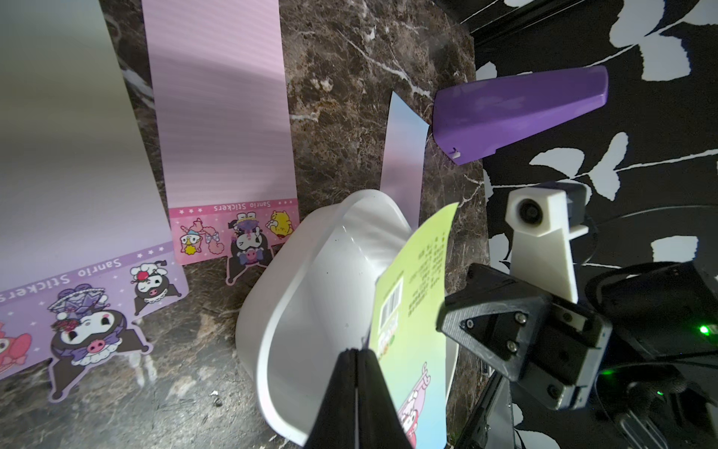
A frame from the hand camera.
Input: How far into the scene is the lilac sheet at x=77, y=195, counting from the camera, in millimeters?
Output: 130 mm
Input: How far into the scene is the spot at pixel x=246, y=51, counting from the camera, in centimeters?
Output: 19.5 cm
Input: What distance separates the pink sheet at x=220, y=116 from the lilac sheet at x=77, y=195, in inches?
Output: 3.5 in
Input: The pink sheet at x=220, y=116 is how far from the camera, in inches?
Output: 7.1 in
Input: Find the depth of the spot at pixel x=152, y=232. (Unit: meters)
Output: 0.151 m
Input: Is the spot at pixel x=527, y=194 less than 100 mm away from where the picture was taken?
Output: No
